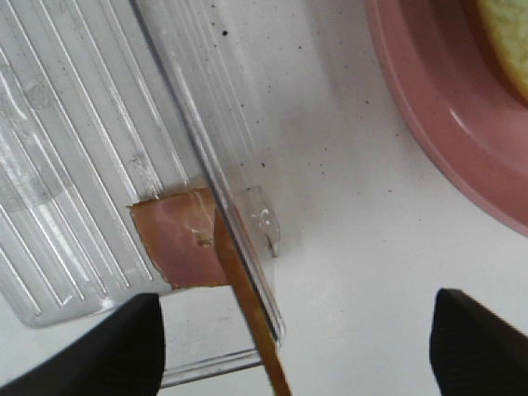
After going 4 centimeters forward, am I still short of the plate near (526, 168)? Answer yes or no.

yes

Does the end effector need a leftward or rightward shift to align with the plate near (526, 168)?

right

